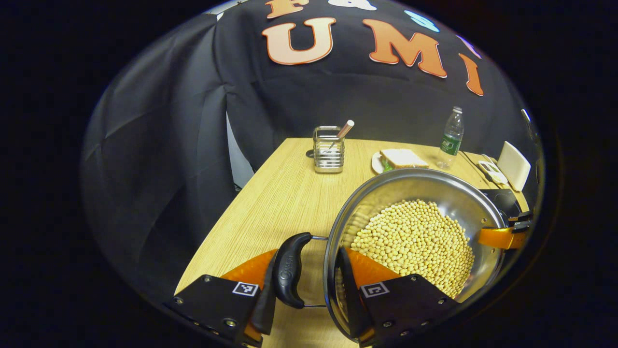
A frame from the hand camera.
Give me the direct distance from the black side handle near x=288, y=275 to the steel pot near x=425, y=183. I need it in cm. 22.7 cm
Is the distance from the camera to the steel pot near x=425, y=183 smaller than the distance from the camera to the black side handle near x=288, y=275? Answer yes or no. no
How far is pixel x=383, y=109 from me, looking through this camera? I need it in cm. 49.7 cm
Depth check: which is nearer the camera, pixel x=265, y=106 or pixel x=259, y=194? pixel x=259, y=194
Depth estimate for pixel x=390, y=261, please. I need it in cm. 13.4 cm
